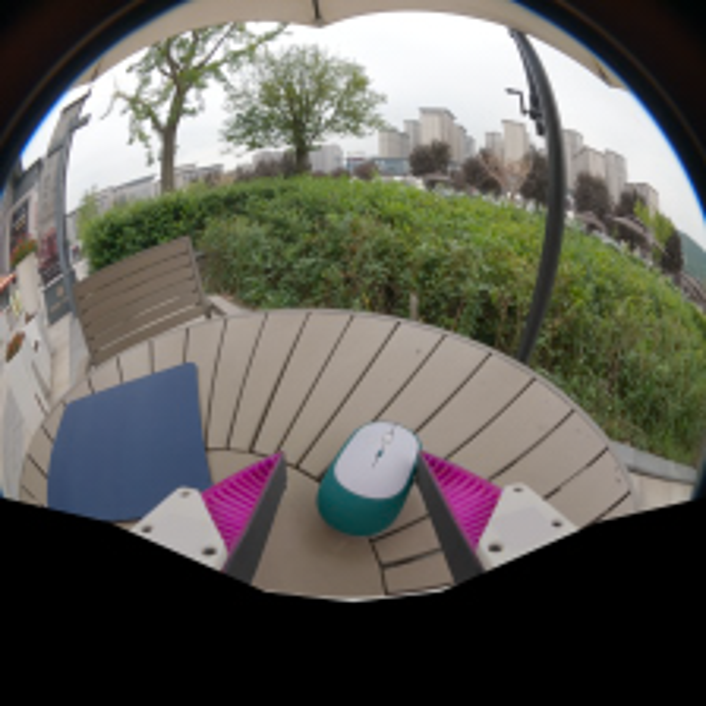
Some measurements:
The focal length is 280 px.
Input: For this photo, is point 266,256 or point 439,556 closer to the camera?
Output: Point 439,556.
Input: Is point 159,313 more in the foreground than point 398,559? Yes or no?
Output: No.
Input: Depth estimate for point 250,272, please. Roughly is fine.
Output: 2.09 m.
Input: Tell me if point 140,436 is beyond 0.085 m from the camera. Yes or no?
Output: Yes.
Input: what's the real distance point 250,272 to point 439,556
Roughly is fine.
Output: 2.28 m.
